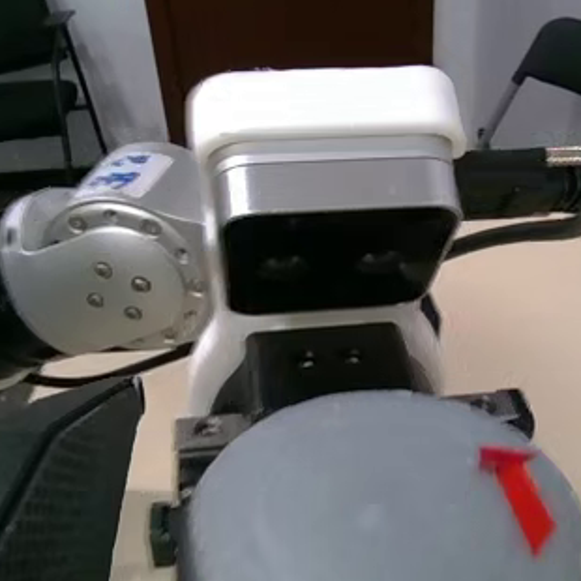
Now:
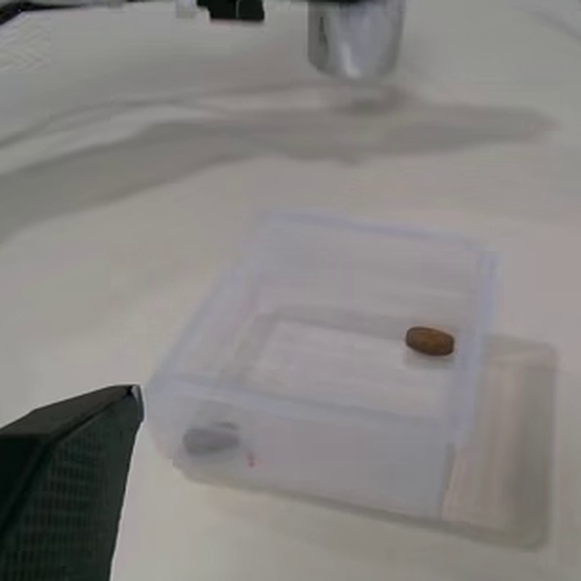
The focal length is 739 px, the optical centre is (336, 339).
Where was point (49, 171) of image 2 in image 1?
hidden
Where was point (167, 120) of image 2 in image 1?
hidden
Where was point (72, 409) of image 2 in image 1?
on the gripper
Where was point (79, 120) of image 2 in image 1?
hidden
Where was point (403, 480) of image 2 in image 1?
out of view
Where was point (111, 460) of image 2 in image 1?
on the gripper
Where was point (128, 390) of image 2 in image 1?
on the gripper
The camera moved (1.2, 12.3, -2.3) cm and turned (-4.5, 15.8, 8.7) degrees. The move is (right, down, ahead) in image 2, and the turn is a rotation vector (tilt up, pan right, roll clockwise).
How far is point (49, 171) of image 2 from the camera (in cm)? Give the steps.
Same point in image 1: hidden, so can't triangulate
Estimated depth ≈ 44.0 cm
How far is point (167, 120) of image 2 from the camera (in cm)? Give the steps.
Same point in image 1: hidden, so can't triangulate
Estimated depth ≈ 49.0 cm
